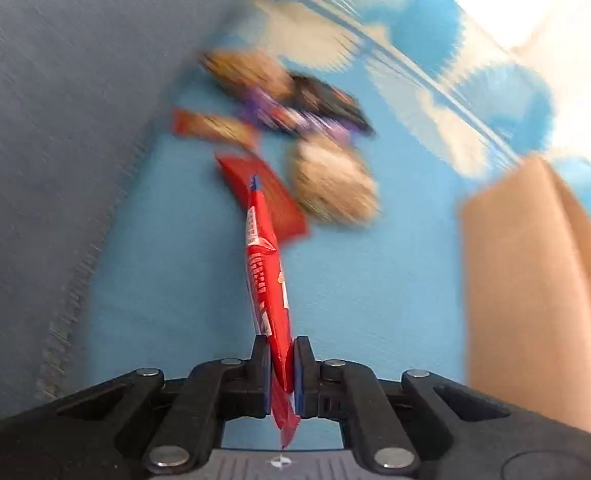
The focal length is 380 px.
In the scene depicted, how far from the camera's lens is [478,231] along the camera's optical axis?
40.2 cm

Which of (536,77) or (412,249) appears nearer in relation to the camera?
(412,249)

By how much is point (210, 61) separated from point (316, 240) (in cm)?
18.6

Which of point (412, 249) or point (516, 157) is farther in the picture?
point (516, 157)

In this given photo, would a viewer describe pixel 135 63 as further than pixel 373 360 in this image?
No

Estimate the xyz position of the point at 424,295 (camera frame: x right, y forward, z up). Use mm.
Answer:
(120, 339, -51)

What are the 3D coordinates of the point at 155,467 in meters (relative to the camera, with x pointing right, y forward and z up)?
(-0.024, 0.054, -0.039)

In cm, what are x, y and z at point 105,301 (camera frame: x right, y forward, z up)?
(-10.6, 19.3, -3.4)

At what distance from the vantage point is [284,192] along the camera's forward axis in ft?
0.961

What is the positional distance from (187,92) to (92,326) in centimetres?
22.5

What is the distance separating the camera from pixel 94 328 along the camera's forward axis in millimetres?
182

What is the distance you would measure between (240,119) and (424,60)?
1.230 feet

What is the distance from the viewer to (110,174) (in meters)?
0.144

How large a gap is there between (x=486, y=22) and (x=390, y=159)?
0.331 meters

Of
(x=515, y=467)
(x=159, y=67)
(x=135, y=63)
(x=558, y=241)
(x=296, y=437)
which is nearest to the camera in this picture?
(x=515, y=467)

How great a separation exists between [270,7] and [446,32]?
273 millimetres

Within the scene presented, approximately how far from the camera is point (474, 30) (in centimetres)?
49.5

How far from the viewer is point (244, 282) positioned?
9.73 inches

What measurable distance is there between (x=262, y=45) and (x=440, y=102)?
322 mm

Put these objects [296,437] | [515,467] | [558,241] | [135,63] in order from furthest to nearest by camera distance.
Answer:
[558,241] → [296,437] → [135,63] → [515,467]

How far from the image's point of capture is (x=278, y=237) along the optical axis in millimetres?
271

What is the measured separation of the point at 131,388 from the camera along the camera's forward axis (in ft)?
0.265

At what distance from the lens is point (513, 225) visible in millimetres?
354
